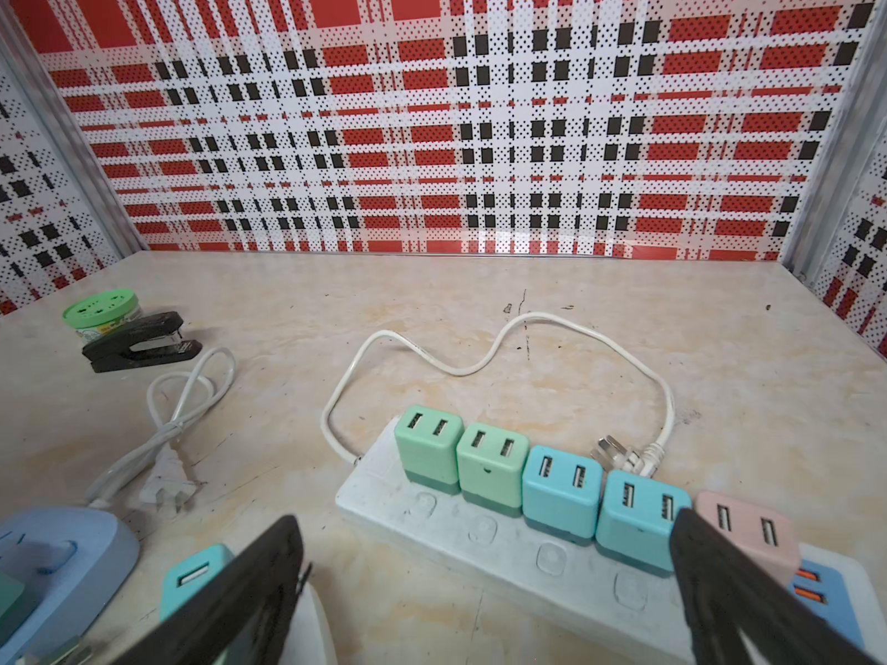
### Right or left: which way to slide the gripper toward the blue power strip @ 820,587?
Right.

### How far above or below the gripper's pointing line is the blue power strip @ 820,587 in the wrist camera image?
4 inches down.

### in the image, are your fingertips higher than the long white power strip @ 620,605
Yes.

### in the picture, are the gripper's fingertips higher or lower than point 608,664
Higher.

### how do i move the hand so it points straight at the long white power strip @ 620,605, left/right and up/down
3 inches to the right and 5 inches down.

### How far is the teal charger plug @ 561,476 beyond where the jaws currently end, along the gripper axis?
3 inches.

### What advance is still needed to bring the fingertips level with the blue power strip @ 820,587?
2 inches.

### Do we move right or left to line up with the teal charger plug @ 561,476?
Right.

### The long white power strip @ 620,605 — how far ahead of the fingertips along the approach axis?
2 inches.

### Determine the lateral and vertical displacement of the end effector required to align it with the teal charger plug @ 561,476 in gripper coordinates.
2 inches to the right and 3 inches down.

